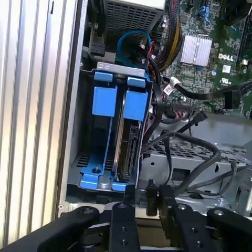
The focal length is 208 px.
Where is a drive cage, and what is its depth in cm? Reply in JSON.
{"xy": [115, 66], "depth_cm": 18.9}
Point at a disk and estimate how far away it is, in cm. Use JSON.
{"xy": [129, 149], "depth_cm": 20.9}
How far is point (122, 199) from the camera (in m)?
0.209
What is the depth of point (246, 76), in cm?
34.1
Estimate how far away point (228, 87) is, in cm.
33.9
